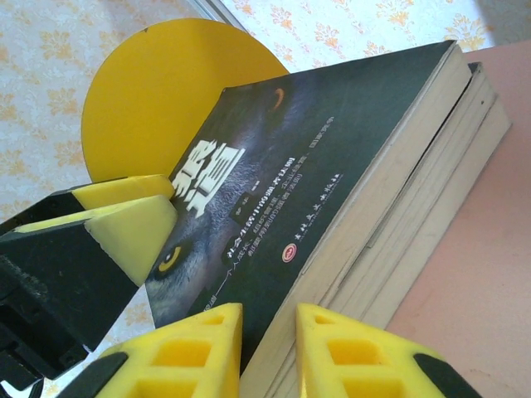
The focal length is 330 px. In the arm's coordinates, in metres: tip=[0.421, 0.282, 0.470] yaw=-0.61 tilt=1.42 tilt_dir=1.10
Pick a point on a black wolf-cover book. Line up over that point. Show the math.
Black wolf-cover book: pixel (284, 145)
Going straight down, the gripper lands at: (270, 318)
Offset right in the picture ≈ 0.015 m
Offset up in the picture ≈ 0.075 m
Picture right, in the arm's axes = (cos(yaw), sin(yaw)) = (cos(-0.61), sin(-0.61)) = (0.820, -0.573)
Picture up, in the arm's axes = (-sin(yaw), cos(yaw)) = (0.573, 0.820)
Move = offset right * picture right + offset up * picture up = 0.015 * (0.820, -0.573) + 0.075 * (0.573, 0.820) = (0.055, 0.053) m
New position = tip + move = (0.421, 0.282) + (0.055, 0.053) = (0.476, 0.335) m
Length of the move = sqrt(0.055^2 + 0.053^2) = 0.076 m
Lined up to begin with (within 0.02 m)? 0.076 >= 0.02, so no
